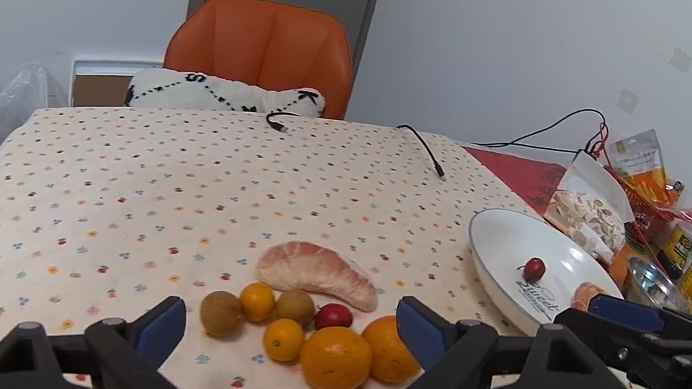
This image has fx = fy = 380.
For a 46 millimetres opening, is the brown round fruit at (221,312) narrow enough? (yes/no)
yes

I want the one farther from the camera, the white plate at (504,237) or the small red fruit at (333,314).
The white plate is the farther one.

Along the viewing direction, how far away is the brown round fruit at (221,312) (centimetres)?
It's about 21.1 centimetres away.

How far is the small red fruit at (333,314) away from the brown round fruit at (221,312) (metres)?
Best guess: 0.068 metres.

